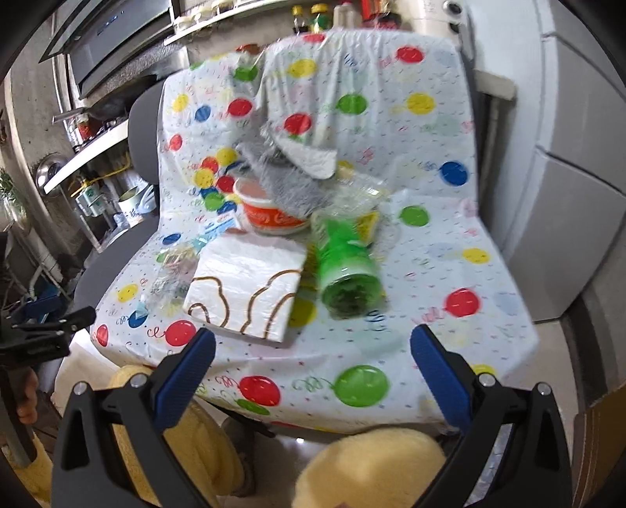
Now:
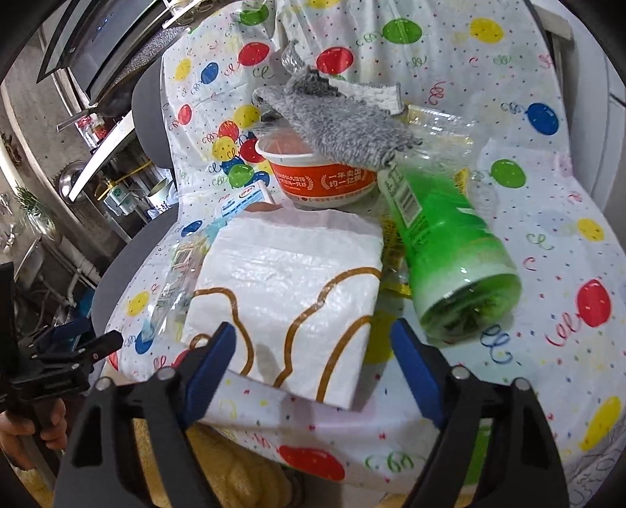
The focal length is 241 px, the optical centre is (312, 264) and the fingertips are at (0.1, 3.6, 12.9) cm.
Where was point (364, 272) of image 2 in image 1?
[292, 272]
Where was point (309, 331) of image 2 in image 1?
[261, 299]
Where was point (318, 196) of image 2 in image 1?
[271, 227]
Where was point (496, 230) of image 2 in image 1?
[390, 256]
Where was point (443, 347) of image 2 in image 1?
[339, 320]
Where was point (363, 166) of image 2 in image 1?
[296, 217]
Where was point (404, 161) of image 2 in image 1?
[324, 212]
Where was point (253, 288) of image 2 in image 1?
[230, 277]
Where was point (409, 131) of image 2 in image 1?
[327, 195]
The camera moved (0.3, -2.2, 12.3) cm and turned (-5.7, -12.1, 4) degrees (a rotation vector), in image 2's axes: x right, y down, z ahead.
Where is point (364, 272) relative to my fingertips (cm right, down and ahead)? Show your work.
Same point in image 1: (292, 272)
Lens distortion: small
Without the rotation = (292, 272) rotated by (5.7, 12.1, -4) degrees = (343, 248)
Shift in y = 248 − 272 = -24 px
Pixels from centre = 248 − 264 = -16 px
Depth = (focal length × move down − pixels from centre × move ahead) ÷ shift = (241 × (-2.2) − (-16) × 12.3) ÷ (-24) = (-530.2 − (-196.8)) ÷ (-24) = -333.4 ÷ (-24) = 13.9 cm
Right of the camera = (x − centre x) × depth ÷ focal length = (364 − 312) × 13.9 ÷ 241 = 3.0 cm
Down from the camera = (y − centre y) × depth ÷ focal length = (272 − 264) × 13.9 ÷ 241 = 0.5 cm
Offset = (right, down, depth) − fingertips = (3.0, 0.5, 13.9) − (0.1, 3.6, 12.9) = (2.9, -3.1, 1.0) cm
Is that point where the fingertips would close? no
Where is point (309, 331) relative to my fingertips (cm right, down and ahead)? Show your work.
Same point in image 1: (261, 299)
Lens distortion: small
Without the rotation = (261, 299) rotated by (5.7, 12.1, -4) degrees = (315, 276)
Shift in y = 276 − 331 = -55 px
Pixels from centre = 276 − 264 = 12 px
Depth = (focal length × move down − pixels from centre × move ahead) ÷ shift = (241 × (-2.2) − 12 × 12.3) ÷ (-55) = (-530.2 − 147.6) ÷ (-55) = -677.8 ÷ (-55) = 12.3 cm
Right of the camera = (x − centre x) × depth ÷ focal length = (309 − 312) × 12.3 ÷ 241 = -0.2 cm
Down from the camera = (y − centre y) × depth ÷ focal length = (331 − 264) × 12.3 ÷ 241 = 3.4 cm
Offset = (right, down, depth) − fingertips = (-0.2, 3.4, 12.3) − (0.1, 3.6, 12.9) = (-0.3, -0.2, -0.6) cm
Is that point where the fingertips would close? yes
